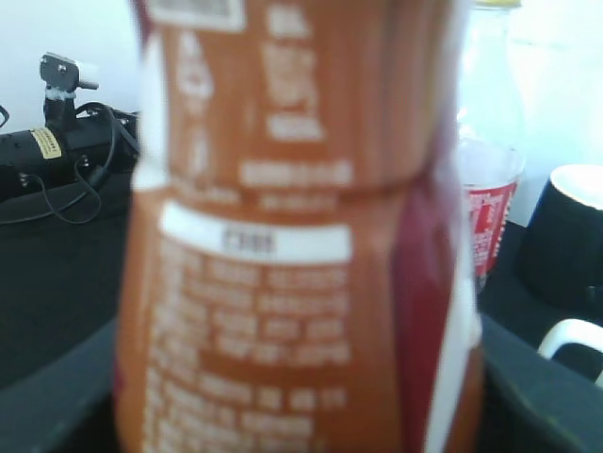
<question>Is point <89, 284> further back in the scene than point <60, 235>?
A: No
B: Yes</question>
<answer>A</answer>
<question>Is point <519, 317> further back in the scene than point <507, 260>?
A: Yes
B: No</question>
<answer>B</answer>
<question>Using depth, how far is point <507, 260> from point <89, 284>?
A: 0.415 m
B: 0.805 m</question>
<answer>A</answer>
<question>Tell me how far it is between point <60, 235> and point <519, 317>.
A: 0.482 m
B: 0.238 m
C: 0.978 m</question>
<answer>A</answer>
